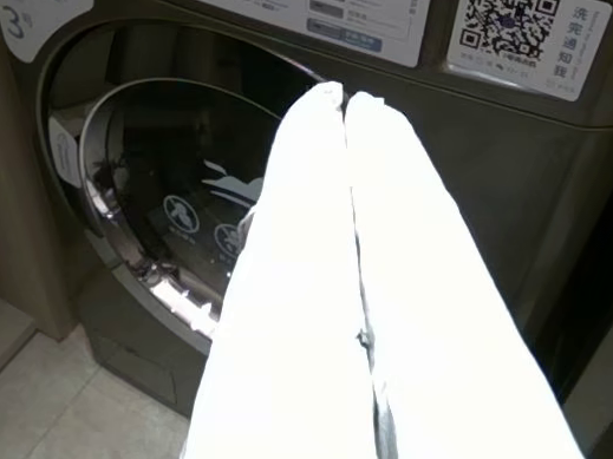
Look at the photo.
How far does the camera sit from the point at <26, 238>? Answer in cm.
121.2
does the camera sit more than 50 centimeters from the point at <228, 223>
Yes.
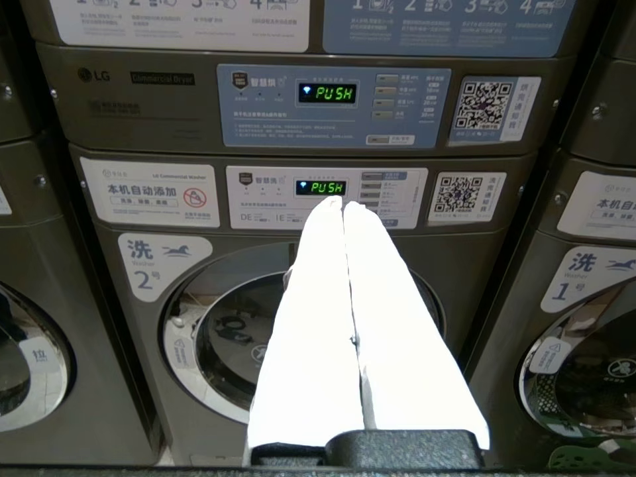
How far does the camera sit from the point at <363, 73>? Answer in cm.
52.3
does the camera sit more than 20 centimeters from the point at <199, 111>
Yes.
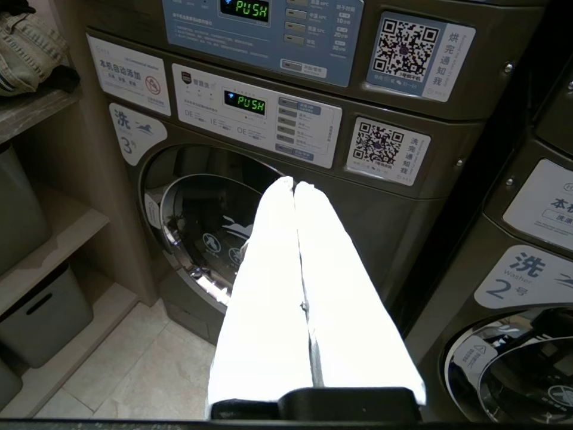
How far does the camera sit from the point at <136, 318>? Answer in cm.
135.8
does the camera sit more than 80 centimeters from the point at <547, 221>
No.
